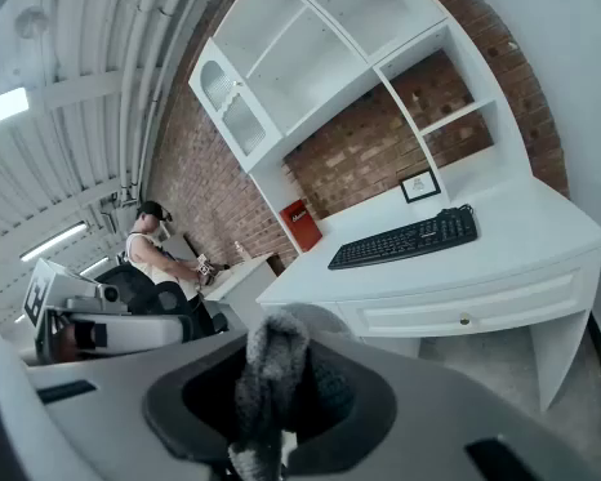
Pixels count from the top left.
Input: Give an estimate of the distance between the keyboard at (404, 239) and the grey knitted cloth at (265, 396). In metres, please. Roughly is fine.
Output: around 0.56 metres
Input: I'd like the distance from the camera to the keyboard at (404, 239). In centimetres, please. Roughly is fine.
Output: around 53 centimetres
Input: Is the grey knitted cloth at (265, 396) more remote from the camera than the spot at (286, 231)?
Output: nope
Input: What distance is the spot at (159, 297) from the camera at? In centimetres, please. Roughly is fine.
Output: around 65 centimetres
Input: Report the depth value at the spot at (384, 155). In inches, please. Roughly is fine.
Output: around 34 inches
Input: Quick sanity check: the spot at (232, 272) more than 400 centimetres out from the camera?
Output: nope
